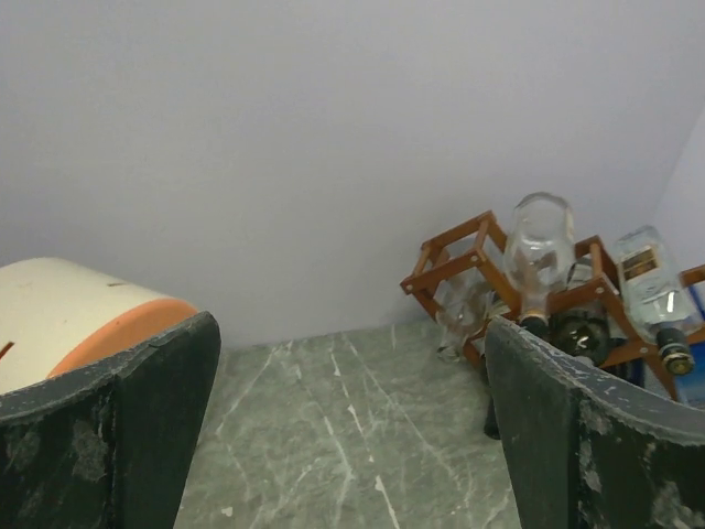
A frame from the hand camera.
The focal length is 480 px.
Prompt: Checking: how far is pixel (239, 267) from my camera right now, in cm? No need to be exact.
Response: 70

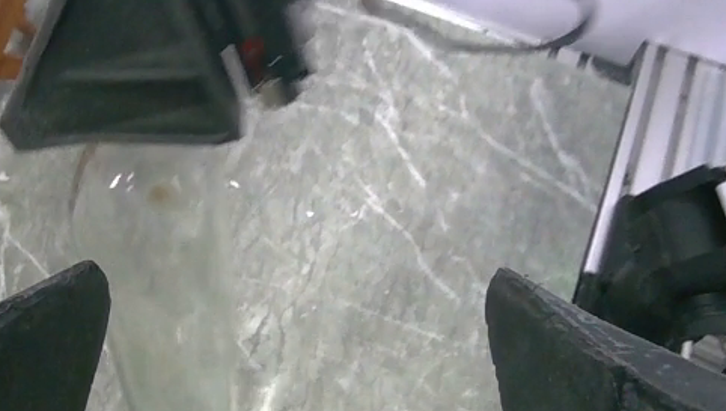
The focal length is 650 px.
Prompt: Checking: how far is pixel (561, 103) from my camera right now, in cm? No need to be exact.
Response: 61

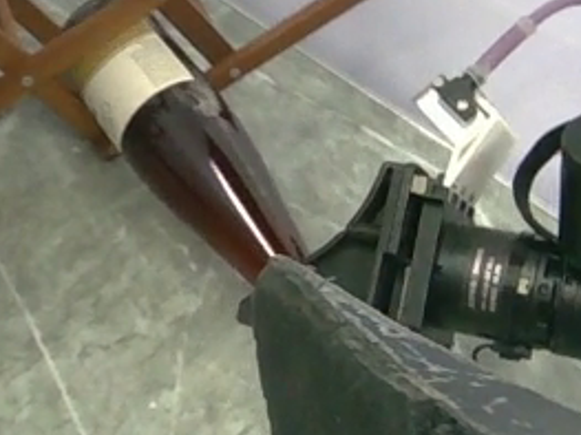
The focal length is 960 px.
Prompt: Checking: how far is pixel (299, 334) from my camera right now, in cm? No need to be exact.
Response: 13

